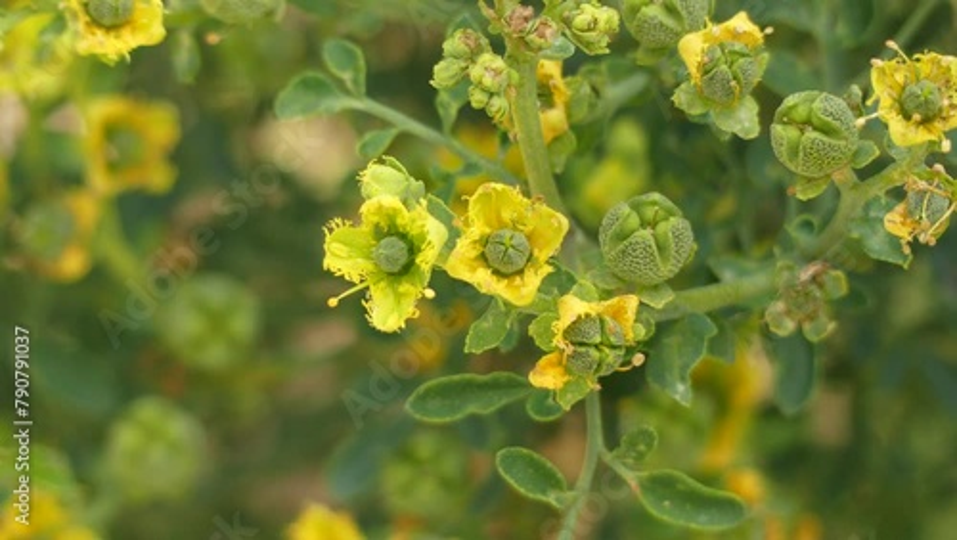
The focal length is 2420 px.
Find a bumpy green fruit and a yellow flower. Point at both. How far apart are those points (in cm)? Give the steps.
Bumpy green fruit: pixel (645, 240), depth: about 22.4 cm
Yellow flower: pixel (385, 257), depth: about 22.1 cm
Difference across the image: about 2.4 cm
Depth difference = 22.4 - 22.1 = 0.3 cm
Total distance = sqrt(difference across the image^2 + depth difference^2) = sqrt(2.4^2 + 0.3^2) = 2.4 cm
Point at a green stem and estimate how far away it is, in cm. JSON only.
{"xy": [433, 136], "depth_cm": 24.7}
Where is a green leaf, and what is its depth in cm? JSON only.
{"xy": [466, 395], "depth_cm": 24.2}
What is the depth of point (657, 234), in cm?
22.6
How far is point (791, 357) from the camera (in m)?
0.258
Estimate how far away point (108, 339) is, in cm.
32.3
